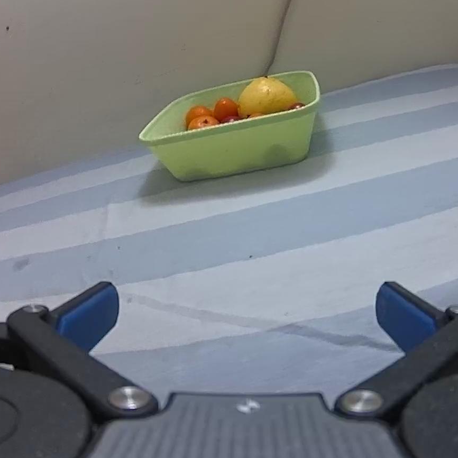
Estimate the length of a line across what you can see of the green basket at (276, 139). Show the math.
Physical size ≈ 15.6 cm
Edge pixels: (147, 145), (315, 112)
Size in pixels = √((315 - 147)² + (145 - 112)²) = 171 px
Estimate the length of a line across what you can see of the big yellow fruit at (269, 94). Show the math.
Physical size ≈ 6.1 cm
Edge pixels: (238, 100), (292, 90)
Size in pixels = √((292 - 238)² + (100 - 90)²) = 55 px
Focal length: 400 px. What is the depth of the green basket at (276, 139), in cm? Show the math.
Distance from the camera = focal length × physical size / size in pixels = 400 × 15.6 / 171 = 36.5 cm
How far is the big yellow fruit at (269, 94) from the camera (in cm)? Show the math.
Distance from the camera = focal length × physical size / size in pixels = 400 × 6.1 / 55 = 44.4 cm
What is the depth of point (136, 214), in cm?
35.8
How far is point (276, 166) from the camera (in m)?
0.373
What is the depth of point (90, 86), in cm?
51.9
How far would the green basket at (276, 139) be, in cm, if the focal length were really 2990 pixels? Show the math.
Distance from the camera = focal length × physical size / size in pixels = 2990 × 15.6 / 171 = 272.8 cm
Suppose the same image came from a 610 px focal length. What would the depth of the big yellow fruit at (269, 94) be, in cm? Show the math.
Distance from the camera = focal length × physical size / size in pixels = 610 × 6.1 / 55 = 67.7 cm
